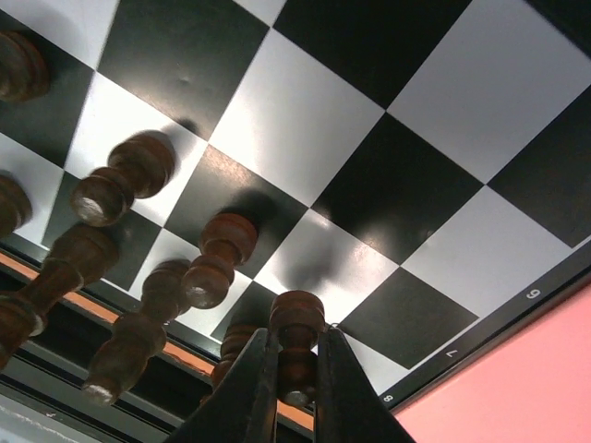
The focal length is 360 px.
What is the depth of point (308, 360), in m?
0.089
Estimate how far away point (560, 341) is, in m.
0.125
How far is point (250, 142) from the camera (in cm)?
9.1
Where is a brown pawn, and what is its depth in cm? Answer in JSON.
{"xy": [140, 163], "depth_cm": 8.8}
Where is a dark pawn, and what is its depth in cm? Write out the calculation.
Pixel: (296, 322)
Edges: (297, 291), (297, 406)
Size in the image = 406 - 291 = 115 px
Actual size ≈ 3.0 cm
Distance from the camera = focal length × actual size / size in the image = 360 × 3.0 / 115 = 9.4 cm
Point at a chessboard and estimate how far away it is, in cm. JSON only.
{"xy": [401, 143], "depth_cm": 8.7}
